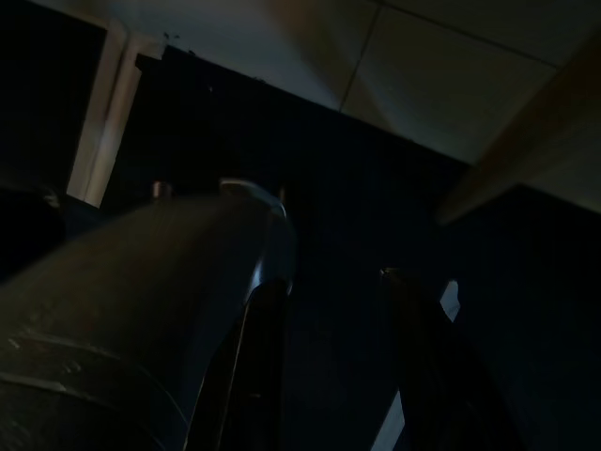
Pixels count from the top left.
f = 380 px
* **the spot at pixel x=118, y=44 range from camera:** 0.640 m
* **dist the spot at pixel x=388, y=122 to the spot at pixel x=261, y=66:** 0.227 m
* **distance from the spot at pixel x=171, y=33 to the spot at pixel x=207, y=39:** 0.063 m
* **the spot at pixel x=171, y=33 range from camera:** 0.629 m
* **the spot at pixel x=207, y=39 depth:** 0.624 m
* **the spot at pixel x=388, y=122 distance to camera:** 0.614 m
